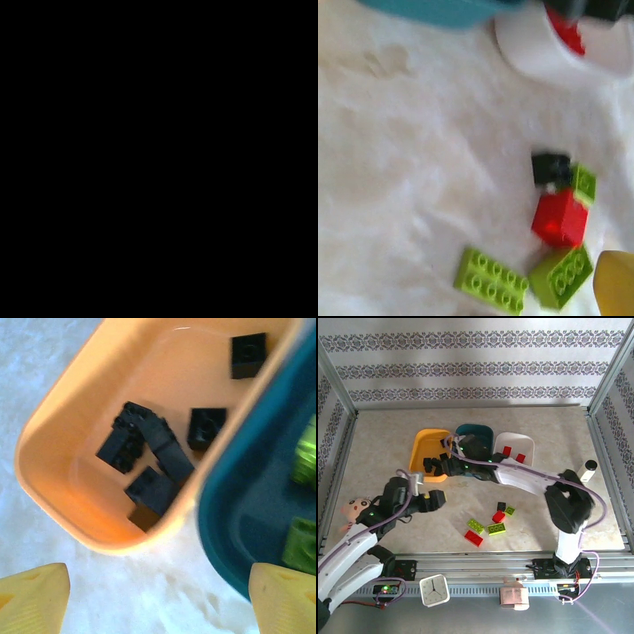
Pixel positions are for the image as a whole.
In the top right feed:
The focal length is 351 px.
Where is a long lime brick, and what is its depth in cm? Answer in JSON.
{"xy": [491, 280], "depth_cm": 26.2}
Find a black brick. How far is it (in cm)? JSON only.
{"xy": [549, 167], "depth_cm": 32.2}
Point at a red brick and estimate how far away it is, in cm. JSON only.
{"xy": [558, 218], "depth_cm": 29.9}
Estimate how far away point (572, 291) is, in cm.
29.7
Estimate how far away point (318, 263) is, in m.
0.203
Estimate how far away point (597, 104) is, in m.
0.436
